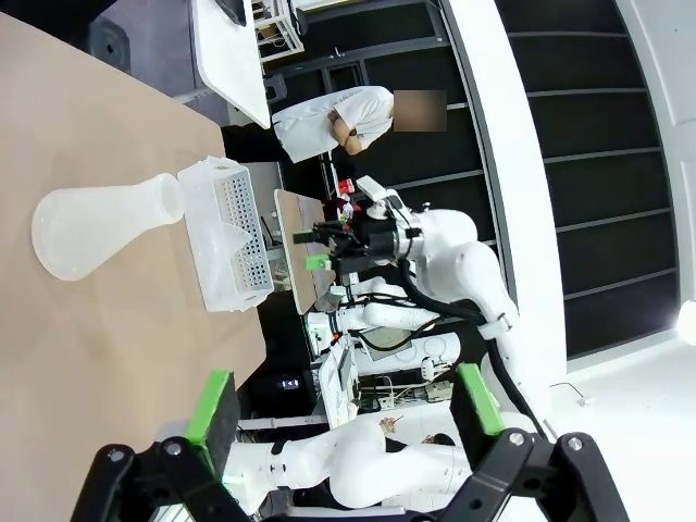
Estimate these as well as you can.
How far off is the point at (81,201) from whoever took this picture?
0.36 m
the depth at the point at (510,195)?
4.21 m
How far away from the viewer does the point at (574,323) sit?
4.23 m
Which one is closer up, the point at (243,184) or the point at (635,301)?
The point at (243,184)
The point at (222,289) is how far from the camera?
0.69 m
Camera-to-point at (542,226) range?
4.17 m
